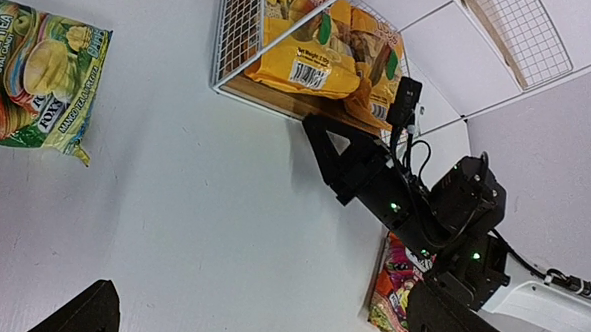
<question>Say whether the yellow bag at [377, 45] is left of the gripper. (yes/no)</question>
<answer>no</answer>
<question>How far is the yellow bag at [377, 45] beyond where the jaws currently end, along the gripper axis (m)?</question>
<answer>approximately 0.388 meters</answer>
